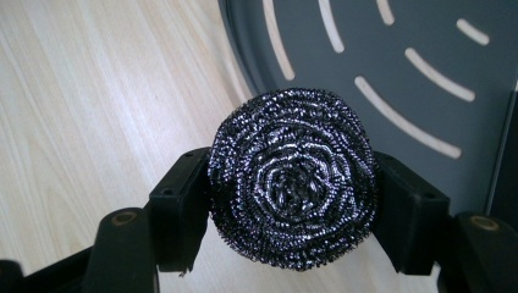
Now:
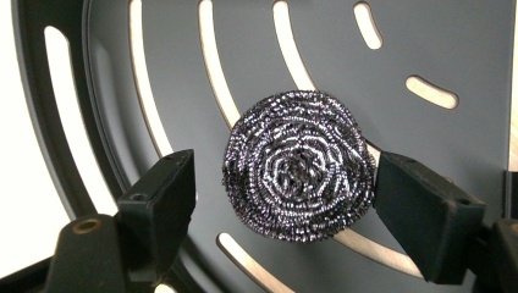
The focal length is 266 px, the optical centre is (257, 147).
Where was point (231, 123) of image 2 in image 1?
[327, 29]
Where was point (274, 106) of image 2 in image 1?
moved
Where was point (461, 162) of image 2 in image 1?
[484, 82]
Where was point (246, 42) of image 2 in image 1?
out of view
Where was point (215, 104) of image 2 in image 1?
[317, 13]
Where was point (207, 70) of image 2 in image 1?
out of view
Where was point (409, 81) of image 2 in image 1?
[459, 21]
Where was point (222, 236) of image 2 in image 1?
hidden
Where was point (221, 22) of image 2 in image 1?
out of view
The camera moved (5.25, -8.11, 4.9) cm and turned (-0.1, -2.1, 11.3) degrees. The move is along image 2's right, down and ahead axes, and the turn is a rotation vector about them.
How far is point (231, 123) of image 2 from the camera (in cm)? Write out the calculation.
Same point in image 1: (327, 29)
Lens distortion: small
With the camera's turn undone = (327, 29) rotated by (0.1, 2.1, -11.3) degrees = (313, 15)
Shift in y = 15 - 123 = -108 px
Pixels from centre = 15 - 147 = -132 px
Depth = (focal length * move down - pixels from centre * move ahead) / shift = (266 * (-8.11) - (-132) * 4.9) / (-108) = (-2157.26 - (-646.8)) / (-108) = -1510.46 / (-108) = 14.0 cm
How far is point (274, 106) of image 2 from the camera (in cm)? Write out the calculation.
Same point in image 1: it moved, so can't triangulate
Depth: about 8.6 cm
